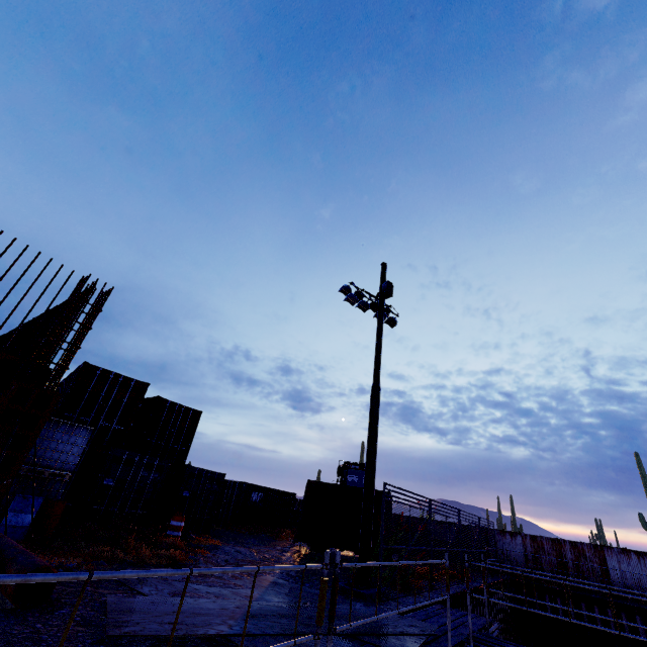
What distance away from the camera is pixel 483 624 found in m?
7.51

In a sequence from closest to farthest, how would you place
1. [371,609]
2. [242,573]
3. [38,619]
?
[38,619] → [371,609] → [242,573]

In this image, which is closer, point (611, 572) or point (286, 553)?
point (286, 553)

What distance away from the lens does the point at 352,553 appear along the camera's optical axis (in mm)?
17188

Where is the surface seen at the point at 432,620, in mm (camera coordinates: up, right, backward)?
(-6513, 2386, -7102)

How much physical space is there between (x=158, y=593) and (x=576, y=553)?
77.0 ft

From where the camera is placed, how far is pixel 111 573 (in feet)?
5.62

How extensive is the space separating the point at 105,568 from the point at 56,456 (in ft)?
12.8

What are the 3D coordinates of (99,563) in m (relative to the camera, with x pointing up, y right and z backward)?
(-5.04, -4.70, -6.80)

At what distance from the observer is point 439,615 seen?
7645mm

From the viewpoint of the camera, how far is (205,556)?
33.5ft

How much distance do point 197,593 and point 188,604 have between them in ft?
2.49

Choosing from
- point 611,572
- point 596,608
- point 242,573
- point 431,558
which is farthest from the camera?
point 611,572

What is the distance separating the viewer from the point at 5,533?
644 cm

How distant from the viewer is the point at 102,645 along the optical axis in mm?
3791

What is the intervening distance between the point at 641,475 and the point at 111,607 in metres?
37.7

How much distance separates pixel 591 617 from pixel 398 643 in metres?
18.3

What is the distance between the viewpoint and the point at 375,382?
11492mm

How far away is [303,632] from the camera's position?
502cm

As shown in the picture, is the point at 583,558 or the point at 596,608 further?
the point at 583,558

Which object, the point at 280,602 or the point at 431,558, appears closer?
the point at 280,602

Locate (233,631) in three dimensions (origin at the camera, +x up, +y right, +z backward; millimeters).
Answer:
(-4394, -1291, -4617)

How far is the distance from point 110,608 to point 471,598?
12382 millimetres
